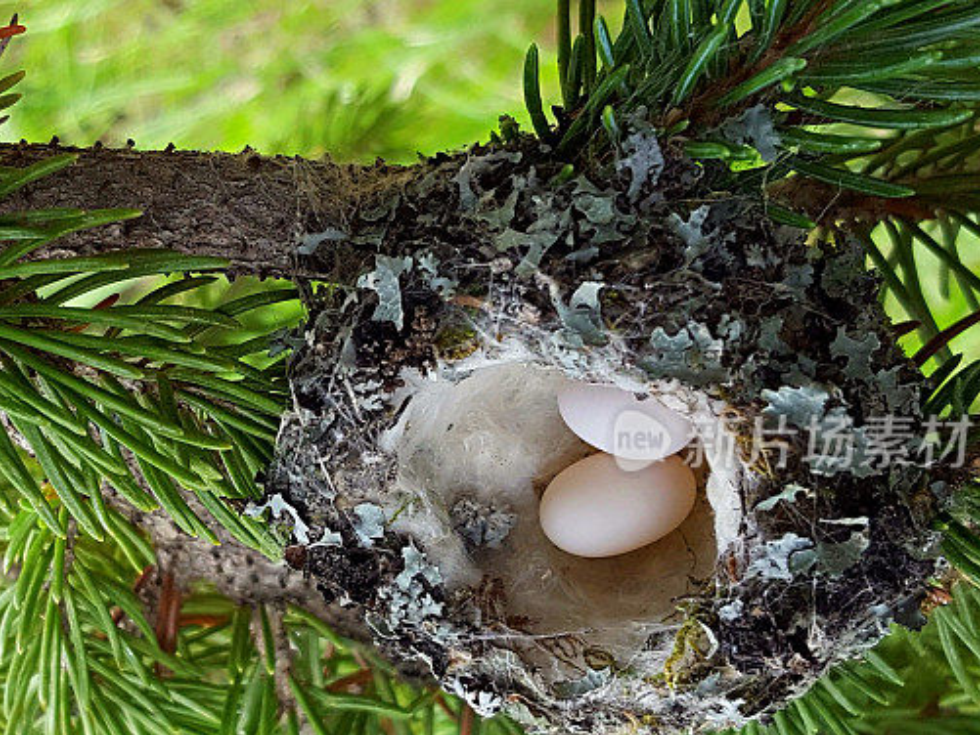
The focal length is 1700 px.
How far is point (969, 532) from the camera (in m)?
0.112
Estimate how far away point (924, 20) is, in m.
0.107
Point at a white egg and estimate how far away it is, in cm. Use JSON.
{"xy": [615, 505], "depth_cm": 13.5}
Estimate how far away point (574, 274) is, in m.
0.111
